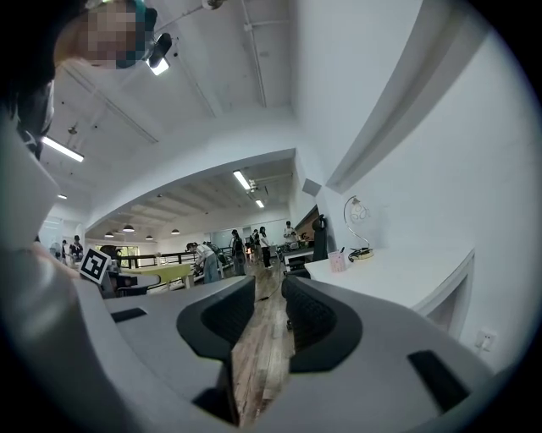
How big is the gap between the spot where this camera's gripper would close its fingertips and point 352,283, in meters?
0.518

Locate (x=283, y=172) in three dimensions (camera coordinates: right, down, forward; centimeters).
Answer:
(41.1, -137.8, 414.3)

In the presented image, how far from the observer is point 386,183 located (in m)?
0.662

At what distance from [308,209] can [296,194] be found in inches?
48.54

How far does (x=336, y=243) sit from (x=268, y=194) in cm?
431.2

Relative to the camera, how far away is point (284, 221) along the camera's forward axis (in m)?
5.131

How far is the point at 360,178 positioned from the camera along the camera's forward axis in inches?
36.92

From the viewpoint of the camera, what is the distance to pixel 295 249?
2149 mm

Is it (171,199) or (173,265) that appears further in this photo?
(171,199)

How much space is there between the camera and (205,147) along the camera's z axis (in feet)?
6.137

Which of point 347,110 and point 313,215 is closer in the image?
point 347,110

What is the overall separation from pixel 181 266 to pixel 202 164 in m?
2.159

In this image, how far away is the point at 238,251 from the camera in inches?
149.53

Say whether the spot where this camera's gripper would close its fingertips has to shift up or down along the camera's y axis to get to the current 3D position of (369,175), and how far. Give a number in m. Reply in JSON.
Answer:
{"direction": "up", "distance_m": 0.349}

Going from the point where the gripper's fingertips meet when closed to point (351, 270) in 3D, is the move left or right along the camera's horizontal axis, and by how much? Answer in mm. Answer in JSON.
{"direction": "right", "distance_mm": 429}

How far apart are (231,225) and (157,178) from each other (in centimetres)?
355.8

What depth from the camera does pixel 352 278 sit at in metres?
0.472

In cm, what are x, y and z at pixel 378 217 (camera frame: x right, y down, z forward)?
(82.1, 2.9, 81.2)

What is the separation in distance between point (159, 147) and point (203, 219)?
3.763 metres

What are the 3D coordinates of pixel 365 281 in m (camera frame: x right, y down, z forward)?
(0.380, 0.271, 0.411)

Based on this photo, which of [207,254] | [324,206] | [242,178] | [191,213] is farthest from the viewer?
[191,213]

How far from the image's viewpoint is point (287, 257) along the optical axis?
6.297 ft

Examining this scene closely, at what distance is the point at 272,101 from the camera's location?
1.792m

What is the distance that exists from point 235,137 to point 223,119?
1.988ft

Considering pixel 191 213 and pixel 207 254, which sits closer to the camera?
pixel 207 254

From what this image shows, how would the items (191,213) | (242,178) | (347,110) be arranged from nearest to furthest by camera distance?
(347,110) → (242,178) → (191,213)

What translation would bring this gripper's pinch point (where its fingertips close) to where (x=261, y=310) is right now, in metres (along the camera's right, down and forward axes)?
(-0.138, 1.396, 1.534)
